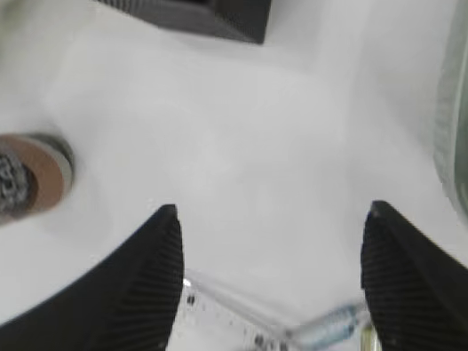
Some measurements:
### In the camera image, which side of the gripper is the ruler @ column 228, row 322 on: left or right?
left

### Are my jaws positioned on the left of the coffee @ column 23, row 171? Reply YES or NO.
NO

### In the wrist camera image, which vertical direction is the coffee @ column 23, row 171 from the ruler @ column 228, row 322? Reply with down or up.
up

